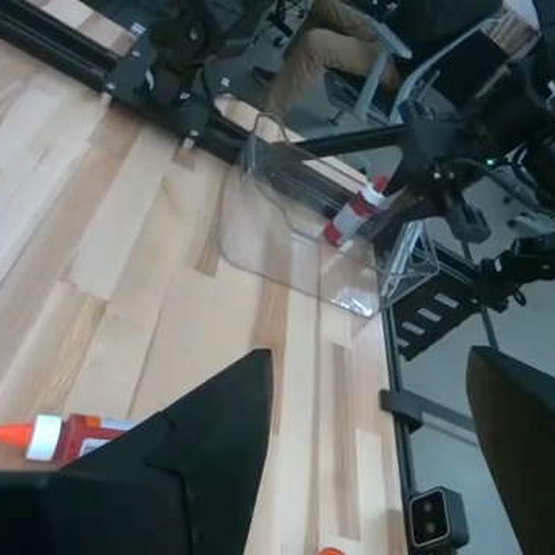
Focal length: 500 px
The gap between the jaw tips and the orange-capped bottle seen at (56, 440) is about 11.4 inches.
